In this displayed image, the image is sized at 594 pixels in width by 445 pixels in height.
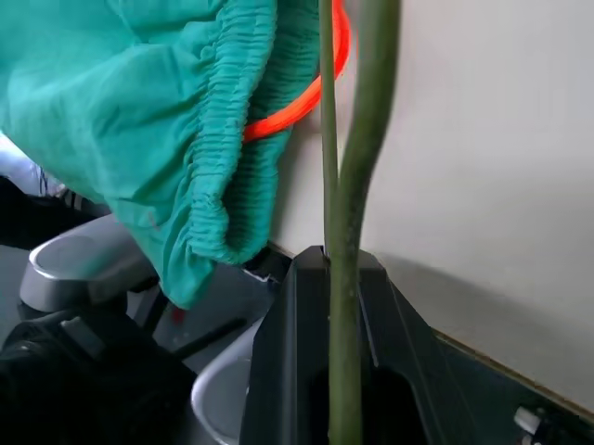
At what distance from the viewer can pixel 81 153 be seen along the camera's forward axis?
6.14 inches

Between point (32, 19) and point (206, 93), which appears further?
point (32, 19)

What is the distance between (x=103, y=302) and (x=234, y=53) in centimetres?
29.7

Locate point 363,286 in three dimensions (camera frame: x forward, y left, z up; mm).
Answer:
(71, -14, -13)

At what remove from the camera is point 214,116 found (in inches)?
4.78

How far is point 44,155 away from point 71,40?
59 millimetres

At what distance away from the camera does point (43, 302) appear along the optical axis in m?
0.31

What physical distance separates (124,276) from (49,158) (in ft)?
0.65

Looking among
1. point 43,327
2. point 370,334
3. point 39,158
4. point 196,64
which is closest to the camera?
point 370,334

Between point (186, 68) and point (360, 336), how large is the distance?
0.345ft

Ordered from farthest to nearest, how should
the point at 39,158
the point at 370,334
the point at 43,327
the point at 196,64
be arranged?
1. the point at 43,327
2. the point at 39,158
3. the point at 196,64
4. the point at 370,334

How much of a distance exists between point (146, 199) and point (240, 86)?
0.188 feet

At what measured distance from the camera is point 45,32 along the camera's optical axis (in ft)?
0.61

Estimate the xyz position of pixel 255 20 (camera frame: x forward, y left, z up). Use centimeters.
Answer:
(11.4, 1.2, 6.3)

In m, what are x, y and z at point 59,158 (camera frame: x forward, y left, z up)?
(0.177, 0.114, 0.031)

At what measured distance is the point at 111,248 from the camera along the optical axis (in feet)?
1.18

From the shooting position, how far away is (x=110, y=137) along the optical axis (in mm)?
134

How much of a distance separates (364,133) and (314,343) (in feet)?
0.11

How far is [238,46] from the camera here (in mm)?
116

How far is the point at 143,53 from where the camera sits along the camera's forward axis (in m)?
0.12

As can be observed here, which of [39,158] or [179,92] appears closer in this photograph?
[179,92]

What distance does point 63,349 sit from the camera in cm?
26.1

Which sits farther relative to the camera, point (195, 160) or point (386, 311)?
point (195, 160)
